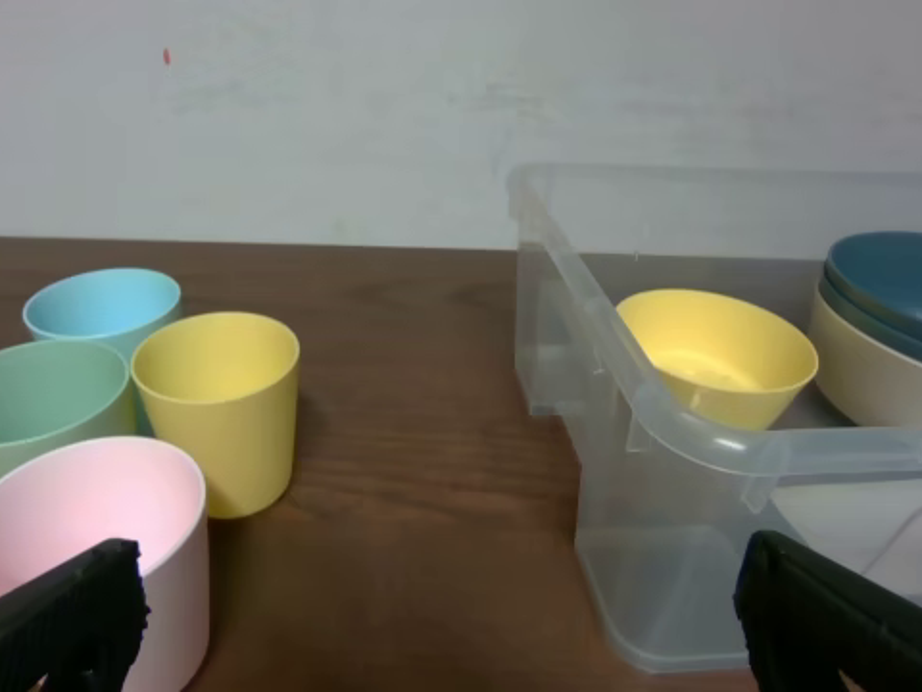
<question>Which is farther from the fingertips of the gripper in this image, the light blue cup at (106,306) or the yellow cup at (214,366)?</question>
<answer>the light blue cup</answer>
<question>Which way in the frame, right or left, does the container at (696,481) need to be nudged to align with the gripper?</question>
<answer>left</answer>
<question>Vertically in the image, from the container at (696,481) to the light blue cup at (106,306): up or down?</question>
<answer>up</answer>
<question>What depth direction, closer to the camera or farther from it, takes the yellow cup at (214,366) to the container at (696,481)?</question>
<answer>closer</answer>
